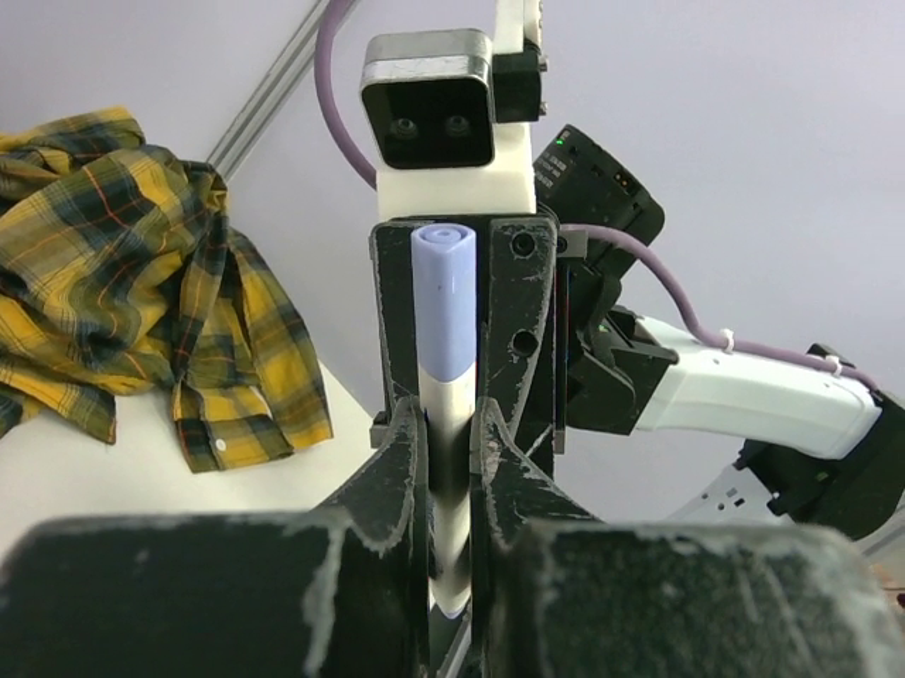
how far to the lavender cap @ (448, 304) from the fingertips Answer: 2.0 inches.
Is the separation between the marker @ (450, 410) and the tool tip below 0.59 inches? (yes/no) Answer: No.
